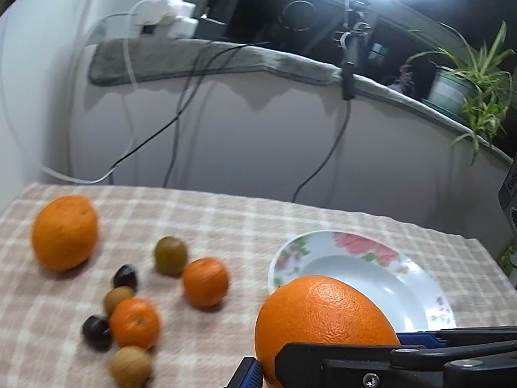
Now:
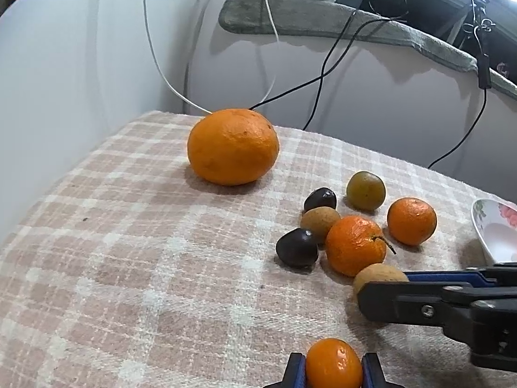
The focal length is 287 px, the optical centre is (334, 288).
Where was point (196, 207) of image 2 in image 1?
[39, 297]
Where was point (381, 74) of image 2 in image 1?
[238, 104]
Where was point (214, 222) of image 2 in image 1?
[48, 311]
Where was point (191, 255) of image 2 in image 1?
[32, 345]
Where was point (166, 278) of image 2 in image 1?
[17, 366]
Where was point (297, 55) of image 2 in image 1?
[157, 100]
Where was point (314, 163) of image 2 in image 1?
[140, 228]
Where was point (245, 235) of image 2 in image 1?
[68, 321]
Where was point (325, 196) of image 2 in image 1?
[124, 275]
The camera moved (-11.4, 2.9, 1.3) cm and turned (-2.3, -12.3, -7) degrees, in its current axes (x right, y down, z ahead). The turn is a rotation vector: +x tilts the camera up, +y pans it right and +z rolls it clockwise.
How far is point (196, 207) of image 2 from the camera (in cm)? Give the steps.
In image 1: (39, 297)
Lens distortion: too large to triangulate
Depth ≈ 17.8 cm
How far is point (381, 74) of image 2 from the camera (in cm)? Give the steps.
In image 1: (238, 104)
Lens distortion: too large to triangulate
Depth ≈ 37.5 cm
